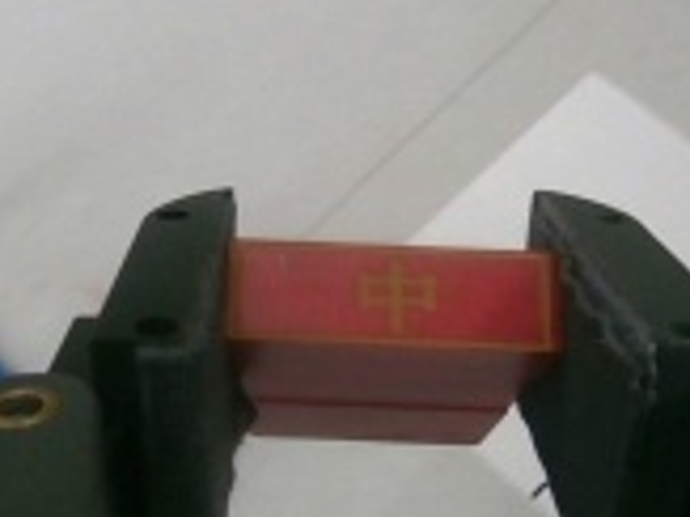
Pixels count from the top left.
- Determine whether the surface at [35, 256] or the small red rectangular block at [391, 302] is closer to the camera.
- the small red rectangular block at [391, 302]
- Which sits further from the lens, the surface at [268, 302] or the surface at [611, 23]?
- the surface at [611, 23]
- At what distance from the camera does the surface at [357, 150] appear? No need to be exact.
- 9 in
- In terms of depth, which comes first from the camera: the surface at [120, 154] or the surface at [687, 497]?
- the surface at [687, 497]
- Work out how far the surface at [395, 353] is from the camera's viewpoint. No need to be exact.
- 4 in
